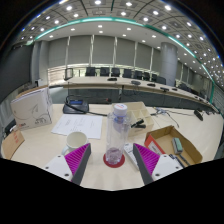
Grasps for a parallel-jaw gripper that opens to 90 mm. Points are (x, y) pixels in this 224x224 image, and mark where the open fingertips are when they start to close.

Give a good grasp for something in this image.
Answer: [[102, 115], [135, 118]]

